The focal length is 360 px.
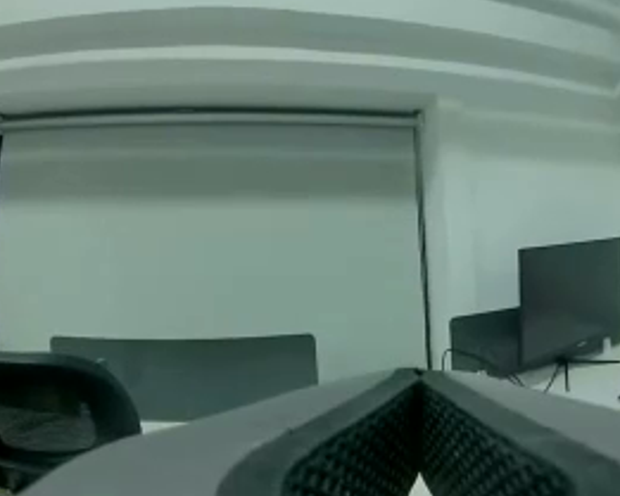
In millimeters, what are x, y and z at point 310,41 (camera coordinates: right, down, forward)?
(-32, -727, 1168)

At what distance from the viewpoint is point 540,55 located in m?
1.129

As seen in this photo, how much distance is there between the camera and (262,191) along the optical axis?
1.347 m

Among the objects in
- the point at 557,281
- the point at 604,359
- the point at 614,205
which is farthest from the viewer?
the point at 614,205

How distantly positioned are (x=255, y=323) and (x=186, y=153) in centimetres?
67.2

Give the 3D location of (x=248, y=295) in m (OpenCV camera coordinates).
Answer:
(-0.222, 0.170, 1.336)

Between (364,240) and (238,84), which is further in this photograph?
(364,240)

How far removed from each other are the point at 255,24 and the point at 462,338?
4.130 feet

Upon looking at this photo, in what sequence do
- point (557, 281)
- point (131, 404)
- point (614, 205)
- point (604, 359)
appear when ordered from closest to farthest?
point (131, 404)
point (557, 281)
point (604, 359)
point (614, 205)

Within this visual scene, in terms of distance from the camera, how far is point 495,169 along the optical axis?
1.173m

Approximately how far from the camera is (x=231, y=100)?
1275 millimetres

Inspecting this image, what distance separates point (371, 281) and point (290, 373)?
471 mm

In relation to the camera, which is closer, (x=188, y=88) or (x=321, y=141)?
(x=188, y=88)

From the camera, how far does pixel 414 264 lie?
1350 mm

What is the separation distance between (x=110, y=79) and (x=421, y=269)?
4.295 feet

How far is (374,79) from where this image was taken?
3.778 feet

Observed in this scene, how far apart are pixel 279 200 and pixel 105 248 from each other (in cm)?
66.6

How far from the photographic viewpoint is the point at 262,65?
44.95 inches

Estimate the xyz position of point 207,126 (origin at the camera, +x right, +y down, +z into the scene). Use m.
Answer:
(-0.402, -0.447, 1.352)

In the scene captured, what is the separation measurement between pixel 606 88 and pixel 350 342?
167.0cm

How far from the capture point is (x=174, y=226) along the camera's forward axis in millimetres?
1339

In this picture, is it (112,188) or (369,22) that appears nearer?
(369,22)

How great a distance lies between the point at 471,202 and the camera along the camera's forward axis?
3.824 ft
